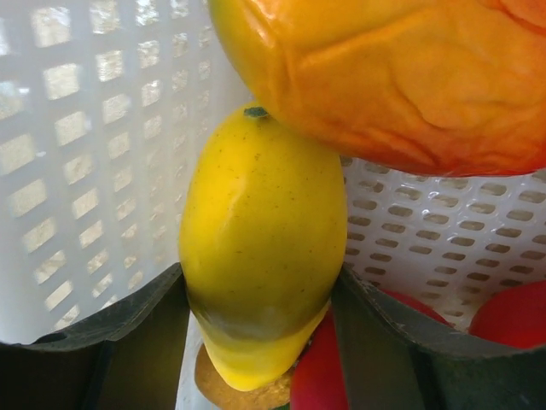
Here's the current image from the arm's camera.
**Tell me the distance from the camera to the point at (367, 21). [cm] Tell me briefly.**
It's about 7.3 centimeters away.

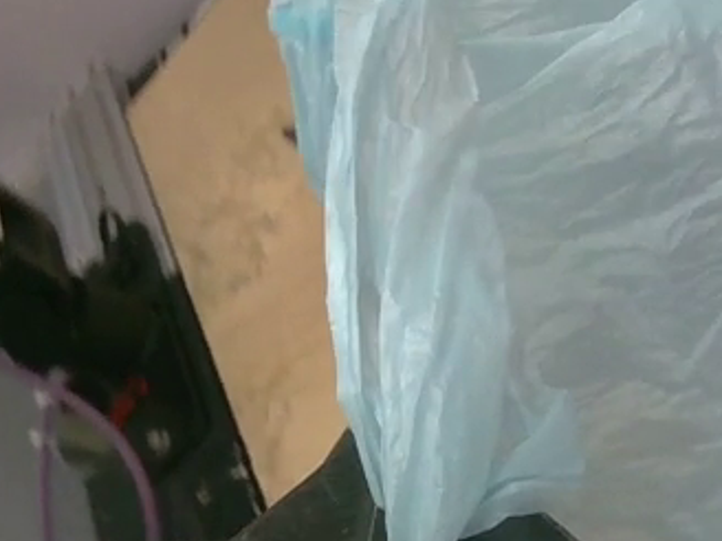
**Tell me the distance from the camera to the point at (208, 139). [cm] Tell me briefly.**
It's about 70.0 centimeters away.

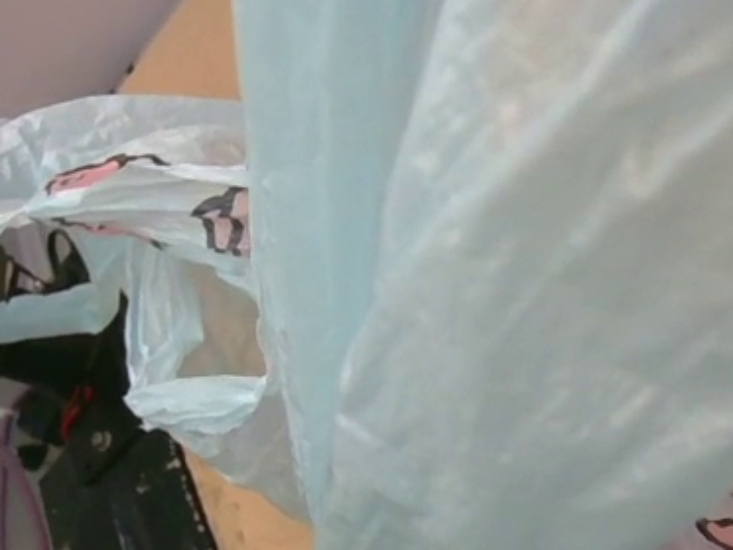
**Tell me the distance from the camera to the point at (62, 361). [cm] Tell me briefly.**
It's about 60.0 centimeters away.

